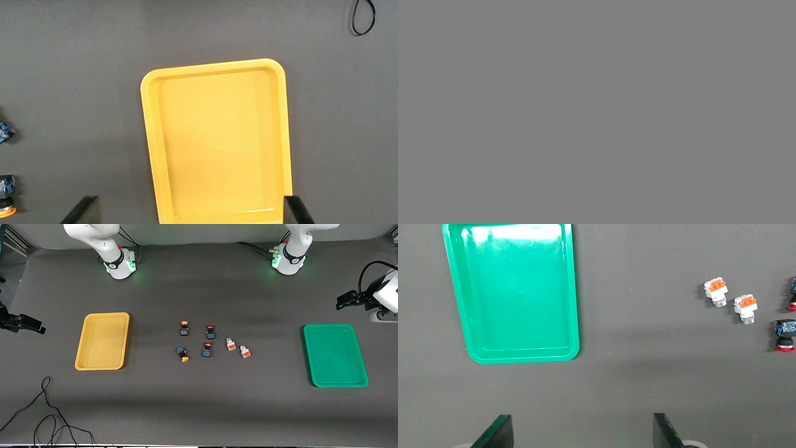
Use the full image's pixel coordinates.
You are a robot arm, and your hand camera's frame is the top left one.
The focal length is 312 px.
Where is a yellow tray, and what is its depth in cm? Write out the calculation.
Position in the image: (215, 144)
Endpoints: (150, 155), (290, 141)
Apparent size = √((290 - 150)² + (155 - 141)²) = 141 px
Real size ≈ 26.5 cm
Depth = focal length · real size / apparent size = 312 · 26.5 / 141 = 58.6 cm
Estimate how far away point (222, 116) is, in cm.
60.3
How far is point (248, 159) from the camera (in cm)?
61.6
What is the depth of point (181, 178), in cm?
62.5
